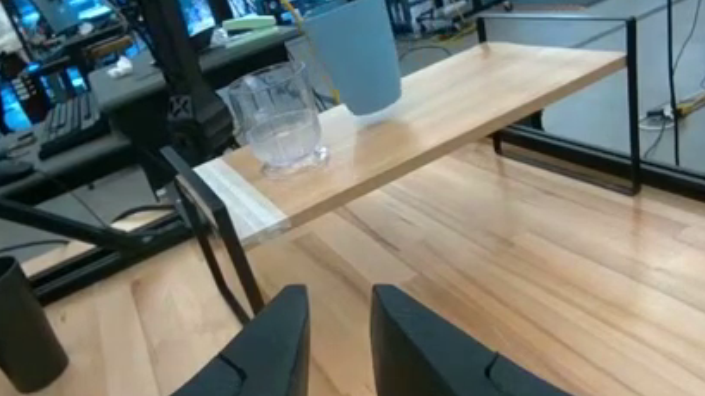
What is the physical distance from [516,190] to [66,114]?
103.4 cm

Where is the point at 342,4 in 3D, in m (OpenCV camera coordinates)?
(-0.011, -0.187, 0.544)

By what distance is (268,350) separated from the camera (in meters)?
0.074

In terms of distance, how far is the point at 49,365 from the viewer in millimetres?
550

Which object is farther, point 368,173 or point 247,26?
point 247,26

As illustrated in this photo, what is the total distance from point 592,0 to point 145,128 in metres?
3.431

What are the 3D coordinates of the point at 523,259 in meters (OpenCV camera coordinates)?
(0.161, 0.059, 0.552)

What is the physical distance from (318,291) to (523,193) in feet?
0.856

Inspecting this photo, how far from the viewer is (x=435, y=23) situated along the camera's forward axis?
14.075ft

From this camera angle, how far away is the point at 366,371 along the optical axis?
469mm

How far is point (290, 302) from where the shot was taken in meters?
0.094

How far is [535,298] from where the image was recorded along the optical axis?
500mm

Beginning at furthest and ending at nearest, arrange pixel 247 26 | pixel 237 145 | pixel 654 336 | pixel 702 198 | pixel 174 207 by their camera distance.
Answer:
pixel 247 26 > pixel 174 207 > pixel 237 145 > pixel 702 198 > pixel 654 336

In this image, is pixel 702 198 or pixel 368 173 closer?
pixel 368 173

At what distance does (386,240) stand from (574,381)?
0.897 ft

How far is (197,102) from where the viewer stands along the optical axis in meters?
0.707

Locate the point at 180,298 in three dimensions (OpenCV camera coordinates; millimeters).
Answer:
(-205, 120, 644)

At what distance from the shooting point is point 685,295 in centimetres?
46.5

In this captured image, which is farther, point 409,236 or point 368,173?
point 409,236

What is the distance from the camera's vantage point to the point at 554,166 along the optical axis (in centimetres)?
69.2

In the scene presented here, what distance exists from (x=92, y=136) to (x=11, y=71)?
2760 mm

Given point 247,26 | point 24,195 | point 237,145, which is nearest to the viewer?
point 237,145

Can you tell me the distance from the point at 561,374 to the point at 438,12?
4.169 meters
